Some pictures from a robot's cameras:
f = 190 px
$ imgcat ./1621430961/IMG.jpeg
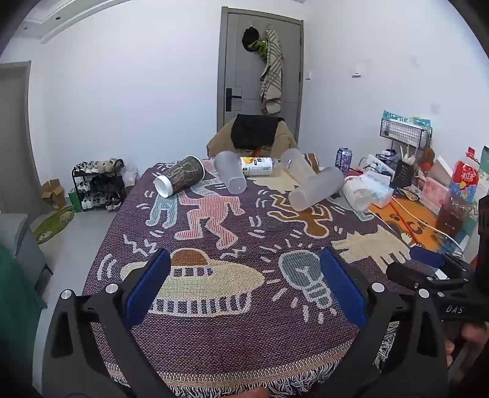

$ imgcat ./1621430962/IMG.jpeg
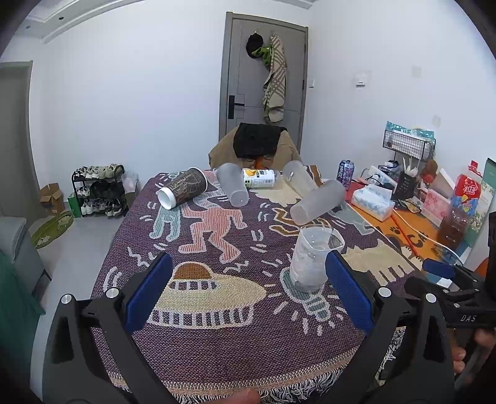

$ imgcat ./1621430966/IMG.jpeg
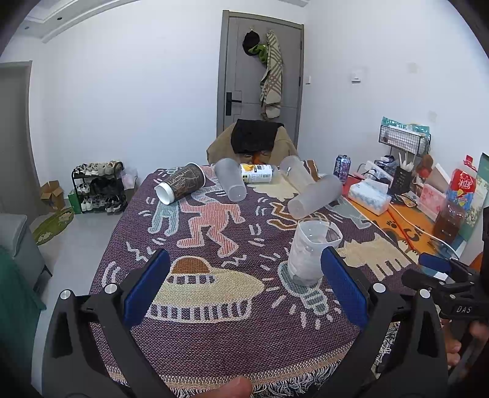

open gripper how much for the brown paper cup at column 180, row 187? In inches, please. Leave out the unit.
2.9

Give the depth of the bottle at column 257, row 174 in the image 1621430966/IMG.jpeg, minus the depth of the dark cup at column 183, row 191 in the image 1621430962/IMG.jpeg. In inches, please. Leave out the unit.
4.8

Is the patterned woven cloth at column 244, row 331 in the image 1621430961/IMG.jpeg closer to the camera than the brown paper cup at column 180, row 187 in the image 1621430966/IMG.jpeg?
Yes

